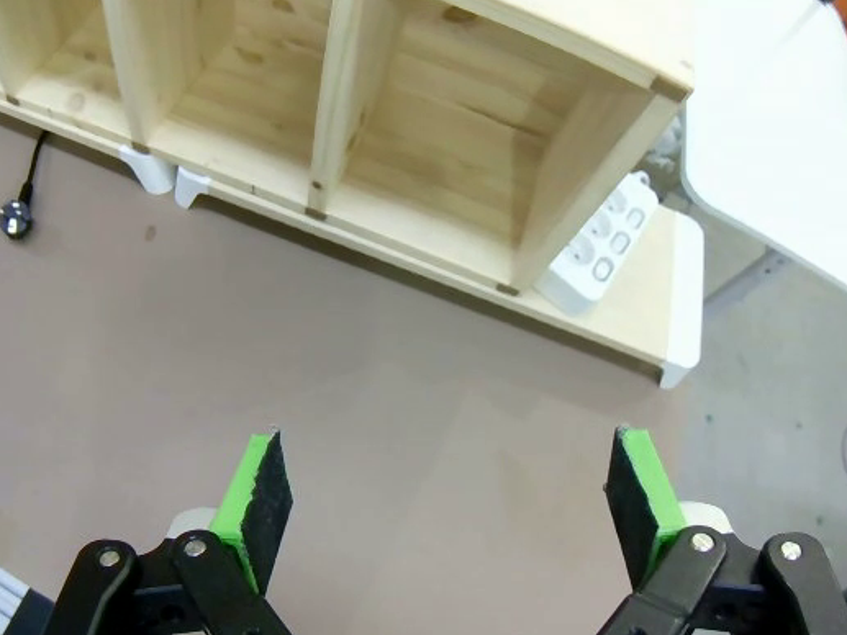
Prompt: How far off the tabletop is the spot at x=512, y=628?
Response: 0.0 cm

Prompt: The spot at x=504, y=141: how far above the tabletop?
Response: 7.2 cm

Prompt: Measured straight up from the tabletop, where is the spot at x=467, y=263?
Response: 6.5 cm

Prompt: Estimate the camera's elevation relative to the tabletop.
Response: 52.1 cm

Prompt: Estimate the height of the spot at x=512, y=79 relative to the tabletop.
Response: 13.7 cm

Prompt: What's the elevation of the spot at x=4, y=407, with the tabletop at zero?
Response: 0.0 cm

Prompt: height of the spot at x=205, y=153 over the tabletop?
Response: 6.8 cm

